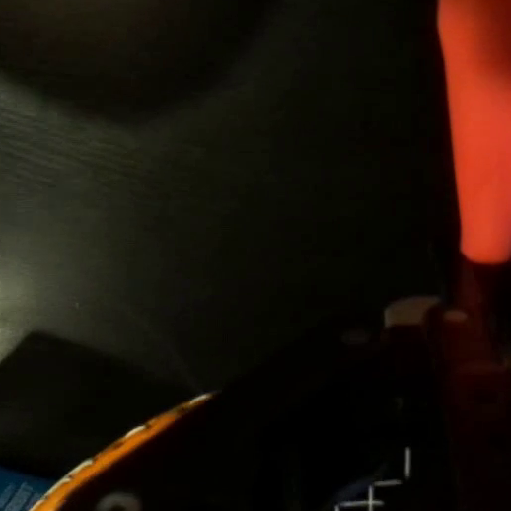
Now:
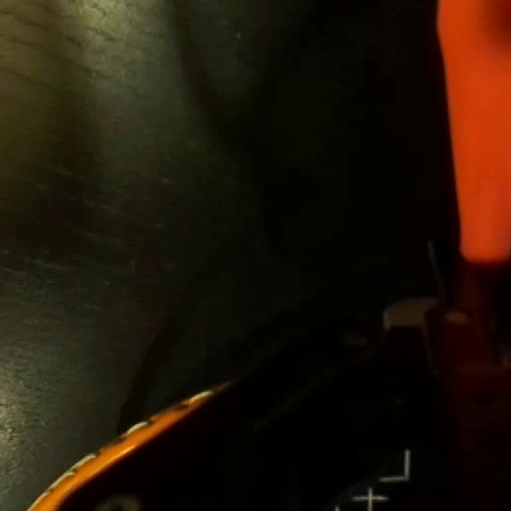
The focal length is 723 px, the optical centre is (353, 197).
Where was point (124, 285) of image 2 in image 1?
out of view
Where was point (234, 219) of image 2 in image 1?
out of view
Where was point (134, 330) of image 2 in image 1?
out of view
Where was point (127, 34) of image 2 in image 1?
out of view
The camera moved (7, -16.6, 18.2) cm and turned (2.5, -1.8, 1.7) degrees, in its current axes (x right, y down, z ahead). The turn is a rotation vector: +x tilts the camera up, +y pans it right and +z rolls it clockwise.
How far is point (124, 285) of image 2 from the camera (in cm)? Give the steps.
In image 1: out of view, so can't triangulate
Estimated depth ~ 23.8 cm
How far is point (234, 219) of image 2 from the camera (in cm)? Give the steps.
In image 1: out of view, so can't triangulate
Estimated depth ~ 23.2 cm
